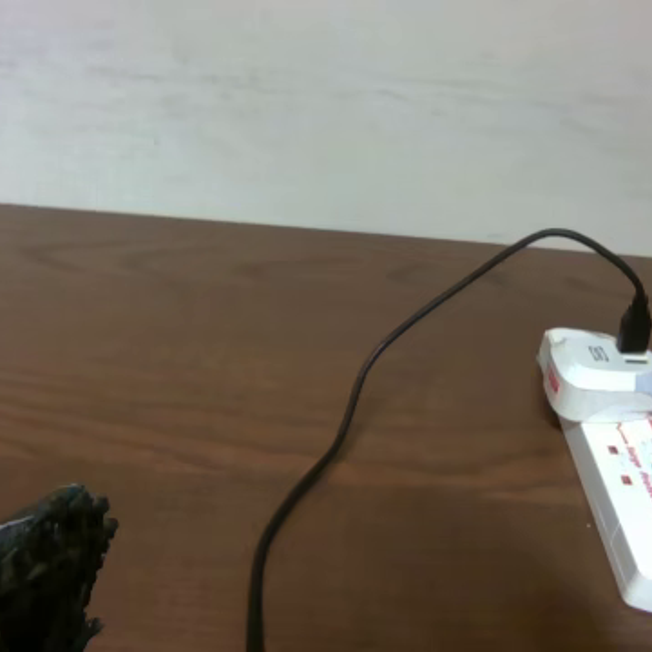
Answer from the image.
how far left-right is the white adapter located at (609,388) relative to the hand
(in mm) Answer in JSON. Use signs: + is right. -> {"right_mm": 125}
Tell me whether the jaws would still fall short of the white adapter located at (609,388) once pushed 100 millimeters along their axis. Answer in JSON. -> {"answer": true}
